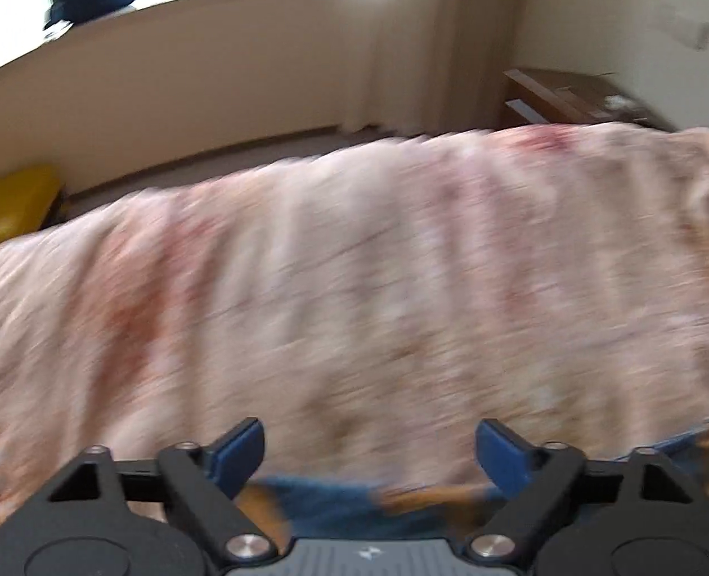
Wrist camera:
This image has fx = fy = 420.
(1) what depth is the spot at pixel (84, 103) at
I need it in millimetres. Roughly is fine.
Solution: Maybe 1105 millimeters.
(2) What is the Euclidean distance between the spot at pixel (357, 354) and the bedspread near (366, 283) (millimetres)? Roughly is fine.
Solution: It comes to 48 millimeters.
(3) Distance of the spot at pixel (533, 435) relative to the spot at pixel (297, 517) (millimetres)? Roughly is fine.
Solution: That's roughly 129 millimeters.
